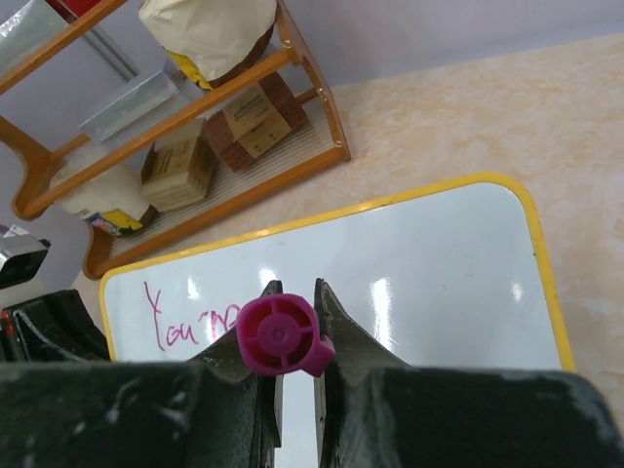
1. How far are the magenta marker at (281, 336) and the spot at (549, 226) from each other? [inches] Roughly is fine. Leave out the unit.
14
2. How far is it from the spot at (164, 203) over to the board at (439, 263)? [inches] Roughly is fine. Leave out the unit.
21
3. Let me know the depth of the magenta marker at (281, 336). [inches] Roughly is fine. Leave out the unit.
3
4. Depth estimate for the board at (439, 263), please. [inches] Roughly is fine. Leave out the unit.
8
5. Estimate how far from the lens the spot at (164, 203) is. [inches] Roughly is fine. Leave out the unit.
25
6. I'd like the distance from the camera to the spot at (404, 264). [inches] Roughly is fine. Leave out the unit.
9
